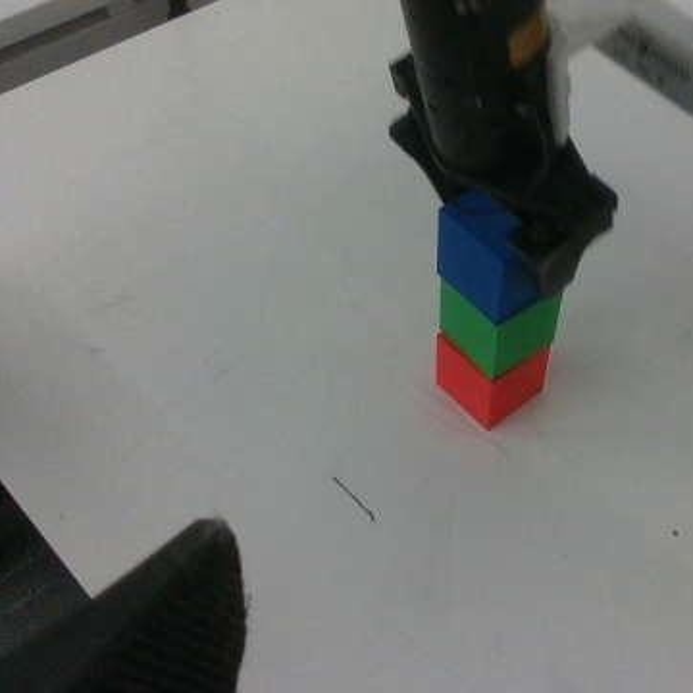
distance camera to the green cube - 47.5 centimeters
